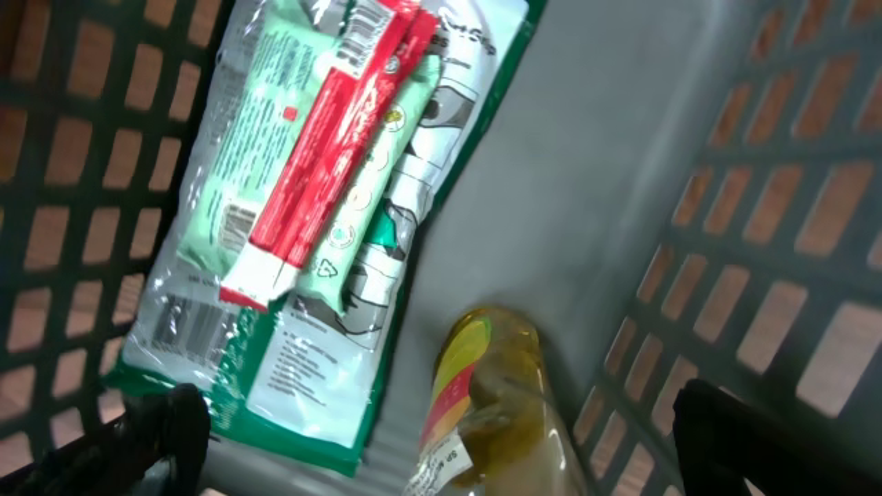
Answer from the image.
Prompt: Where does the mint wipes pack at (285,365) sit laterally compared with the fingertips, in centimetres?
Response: 8.3 cm left.

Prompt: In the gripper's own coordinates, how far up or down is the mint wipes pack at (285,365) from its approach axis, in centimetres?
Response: 8.6 cm down.

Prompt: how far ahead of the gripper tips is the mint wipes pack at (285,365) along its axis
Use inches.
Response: Approx. 4.4 in.

